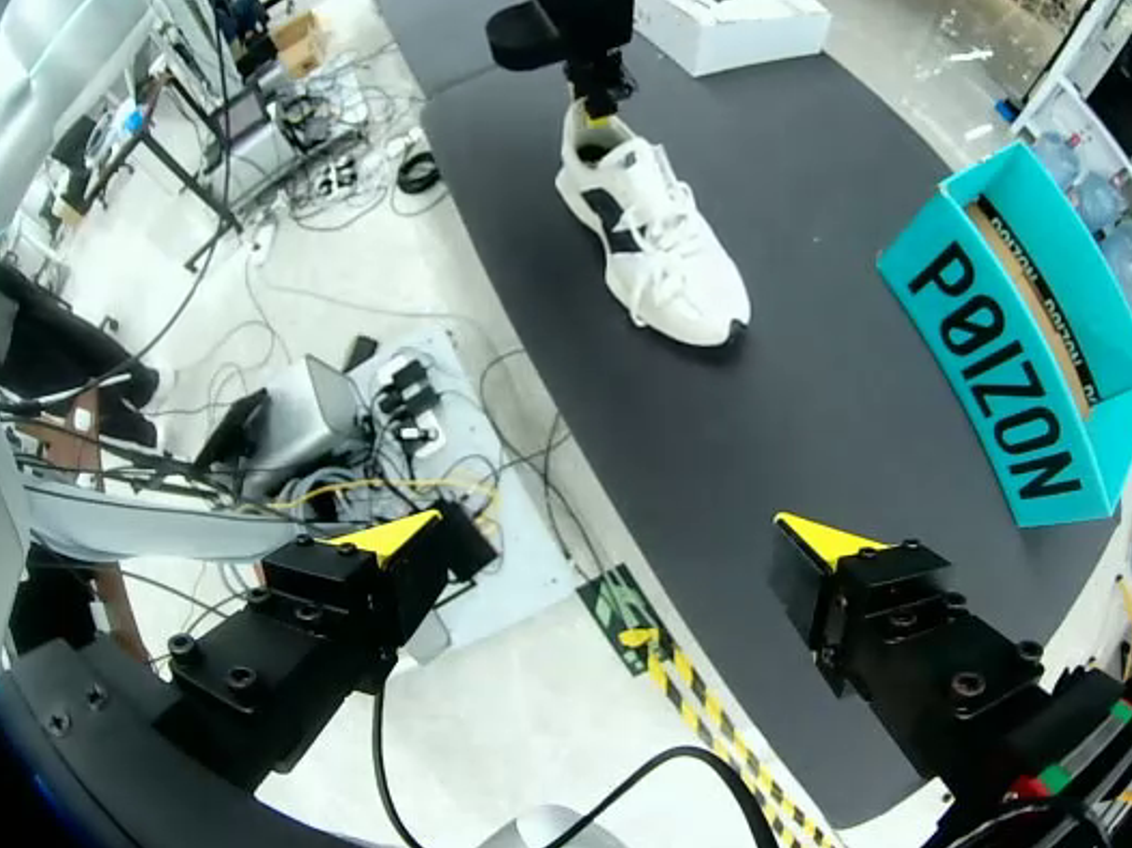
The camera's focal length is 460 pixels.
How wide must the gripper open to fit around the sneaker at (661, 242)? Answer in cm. It measures about 10.4 centimetres.
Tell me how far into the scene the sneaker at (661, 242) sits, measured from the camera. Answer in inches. The sneaker at (661, 242) sits about 16.2 inches away.
